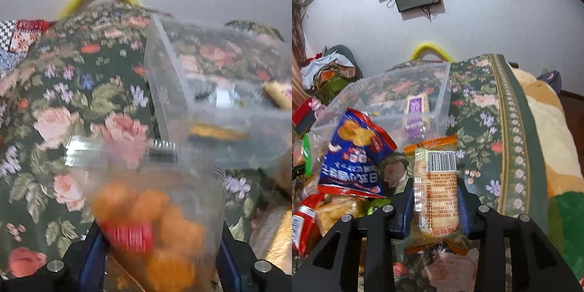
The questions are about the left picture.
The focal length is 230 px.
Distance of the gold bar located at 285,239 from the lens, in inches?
4.5in
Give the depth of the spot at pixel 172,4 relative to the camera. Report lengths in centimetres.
123.0cm
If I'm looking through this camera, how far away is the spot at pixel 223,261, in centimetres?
7.8cm
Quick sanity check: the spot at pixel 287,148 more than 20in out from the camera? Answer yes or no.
no
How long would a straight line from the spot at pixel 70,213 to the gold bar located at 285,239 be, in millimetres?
145mm
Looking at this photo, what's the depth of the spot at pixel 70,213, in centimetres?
15.7cm
